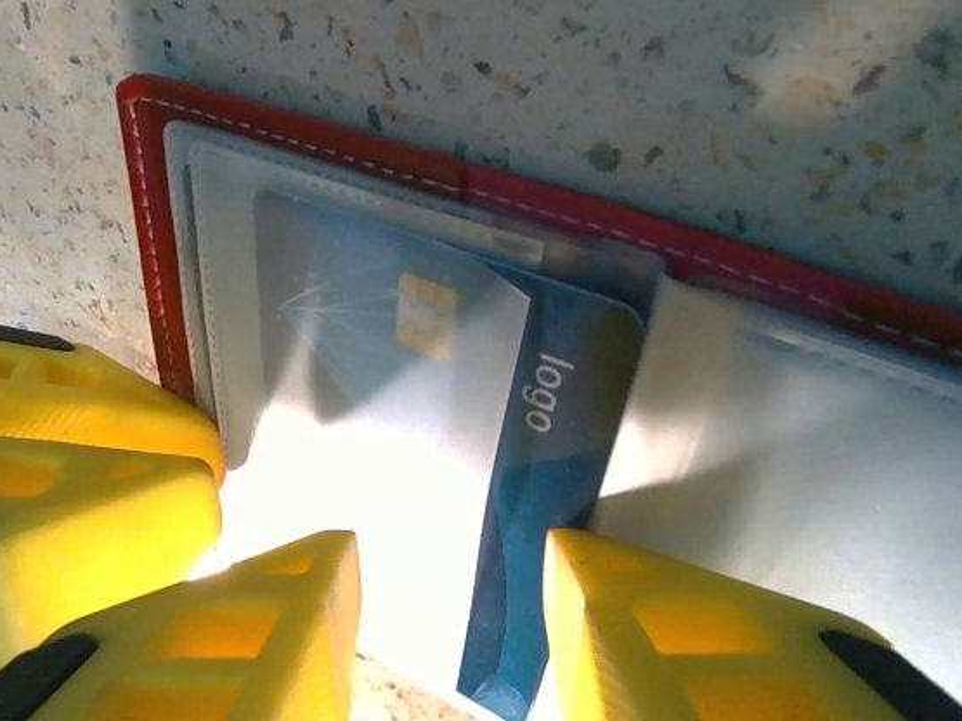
Based on the image, should the gripper go right or left to line up with the blue card at x=552, y=461?
A. left
B. right
B
In a straight line, is the gold chip at x=429, y=316 more than 2 cm from where the gripper's fingertips are?
A. No
B. Yes
B
In this photo, which way must the blue card at x=552, y=461 travel vertically to reach the gold chip at x=429, y=316: up or down?
A. down
B. up
B
